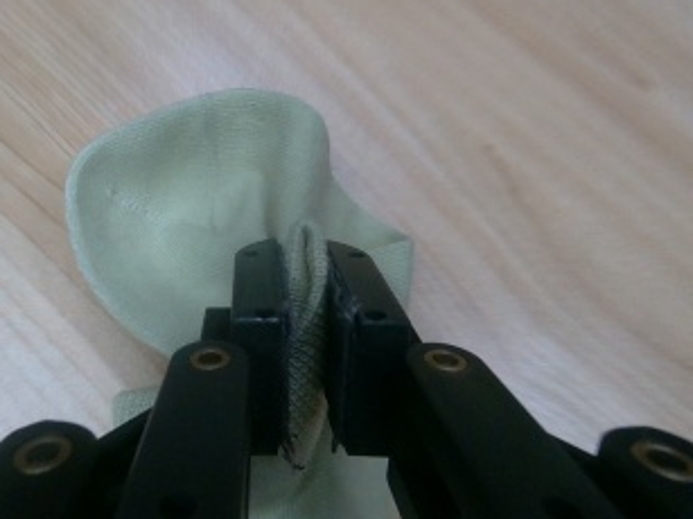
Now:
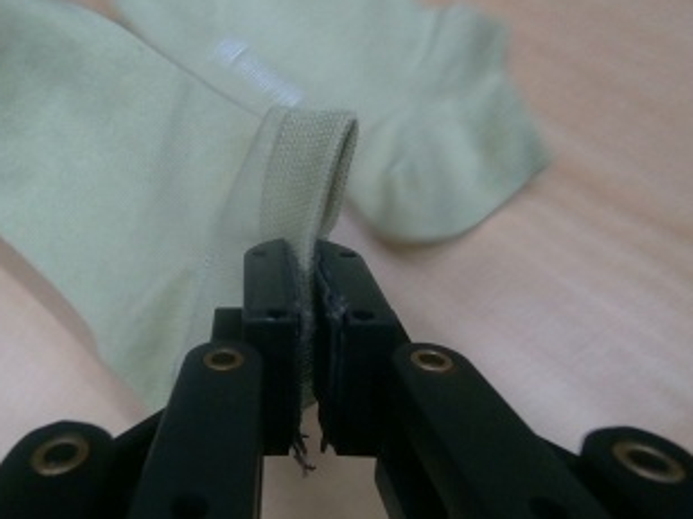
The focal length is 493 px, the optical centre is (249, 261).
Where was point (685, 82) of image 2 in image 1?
out of view
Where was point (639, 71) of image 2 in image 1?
out of view
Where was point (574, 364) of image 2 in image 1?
out of view
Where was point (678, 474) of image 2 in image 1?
on the gripper
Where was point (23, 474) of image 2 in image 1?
on the gripper
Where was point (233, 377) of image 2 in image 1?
on the gripper
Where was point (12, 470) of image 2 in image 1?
on the gripper
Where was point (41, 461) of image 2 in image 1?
on the gripper
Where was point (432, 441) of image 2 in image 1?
on the gripper
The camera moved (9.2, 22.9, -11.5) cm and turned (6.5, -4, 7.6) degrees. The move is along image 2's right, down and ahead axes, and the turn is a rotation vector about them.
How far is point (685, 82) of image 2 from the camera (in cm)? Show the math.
Match in image 1: out of view, so can't triangulate
Depth by eye ≈ 18.8 cm
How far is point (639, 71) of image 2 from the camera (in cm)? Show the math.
Match in image 1: out of view, so can't triangulate
Depth by eye ≈ 19.1 cm
